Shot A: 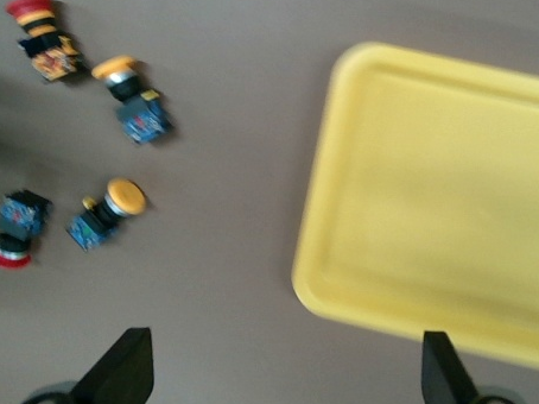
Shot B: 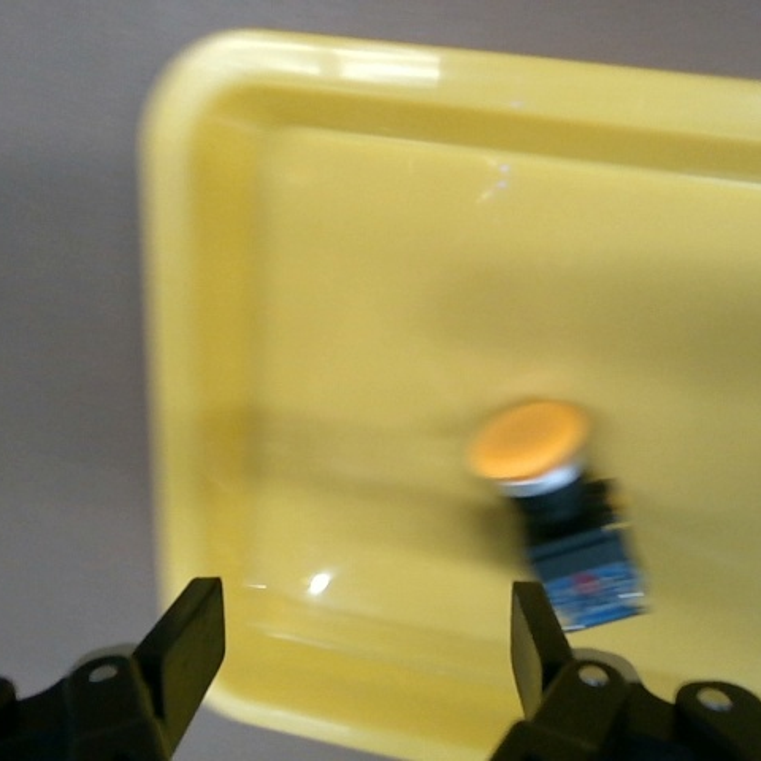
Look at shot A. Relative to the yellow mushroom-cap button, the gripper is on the right.
